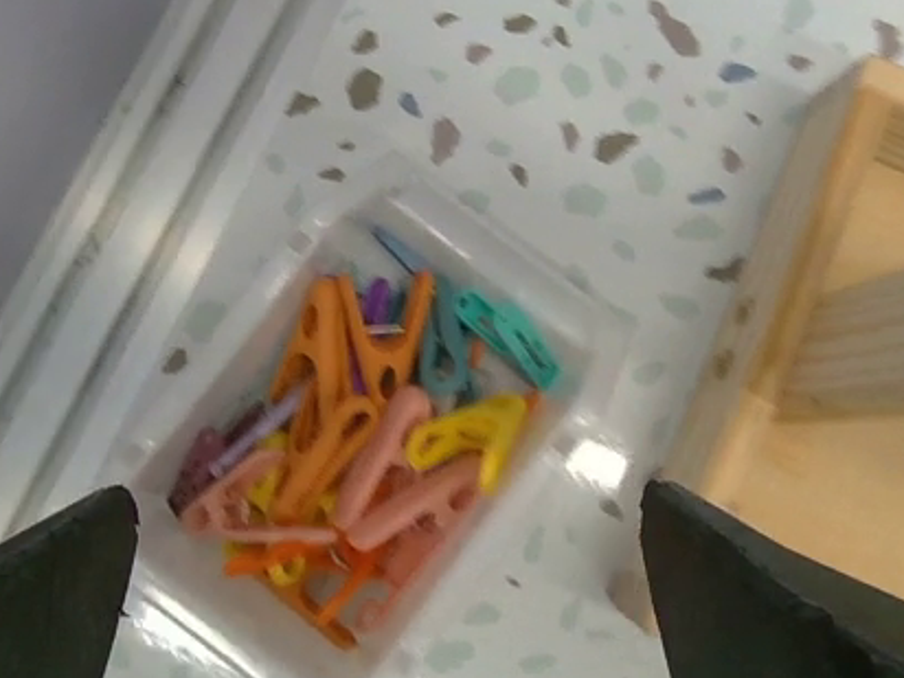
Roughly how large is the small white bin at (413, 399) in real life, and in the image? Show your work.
True size ~ 18.2 cm
Opposite edges: (205, 642), (538, 255)
Size in the image = sqrt((538 - 205)**2 + (642 - 255)**2) = 511 px
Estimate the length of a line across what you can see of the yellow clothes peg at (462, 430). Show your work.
True size ~ 3.1 cm
Opposite edges: (432, 420), (511, 446)
Size in the image = sqrt((511 - 432)**2 + (446 - 420)**2) = 83 px
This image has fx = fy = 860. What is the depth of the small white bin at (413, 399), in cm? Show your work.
Depth = focal length * true size / size in the image = 860 * 18.2 / 511 = 30.6 cm
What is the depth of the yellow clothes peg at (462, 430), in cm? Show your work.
Depth = focal length * true size / size in the image = 860 * 3.1 / 83 = 32.1 cm
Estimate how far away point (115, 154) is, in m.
0.384
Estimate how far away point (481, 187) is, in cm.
36.8
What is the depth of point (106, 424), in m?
0.365
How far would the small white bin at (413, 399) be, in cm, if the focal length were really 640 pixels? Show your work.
Depth = focal length * true size / size in the image = 640 * 18.2 / 511 = 22.8 cm
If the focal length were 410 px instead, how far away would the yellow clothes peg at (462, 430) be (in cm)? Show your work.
Depth = focal length * true size / size in the image = 410 * 3.1 / 83 = 15.3 cm
